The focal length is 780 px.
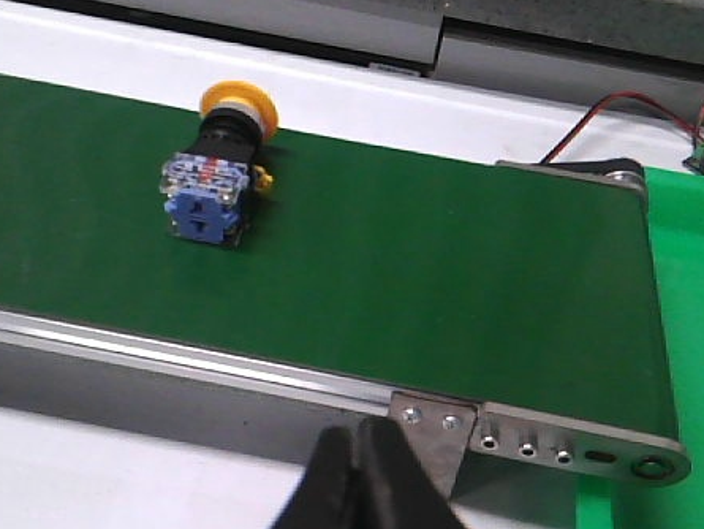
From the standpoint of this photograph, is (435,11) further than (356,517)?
Yes

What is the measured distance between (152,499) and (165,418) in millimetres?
39

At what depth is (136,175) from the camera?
0.370 m

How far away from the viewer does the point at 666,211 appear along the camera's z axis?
1.555 ft

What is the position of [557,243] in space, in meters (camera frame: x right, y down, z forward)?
(0.096, -0.010, 0.366)

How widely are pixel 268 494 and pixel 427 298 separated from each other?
11.0 cm

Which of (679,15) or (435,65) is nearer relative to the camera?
(679,15)

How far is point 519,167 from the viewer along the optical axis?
403 mm

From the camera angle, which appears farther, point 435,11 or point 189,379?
point 435,11

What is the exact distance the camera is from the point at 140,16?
59.3 centimetres

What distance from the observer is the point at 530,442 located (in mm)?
299

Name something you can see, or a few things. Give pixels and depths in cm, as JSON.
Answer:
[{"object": "metal bracket", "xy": [548, 447], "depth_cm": 29.9}]

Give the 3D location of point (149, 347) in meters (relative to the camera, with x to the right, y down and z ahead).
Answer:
(-0.079, 0.033, 0.306)

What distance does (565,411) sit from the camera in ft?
0.979

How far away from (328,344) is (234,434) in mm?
77

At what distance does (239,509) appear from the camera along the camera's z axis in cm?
33.3

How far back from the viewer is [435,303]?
0.332 metres

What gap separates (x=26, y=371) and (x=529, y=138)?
0.352m
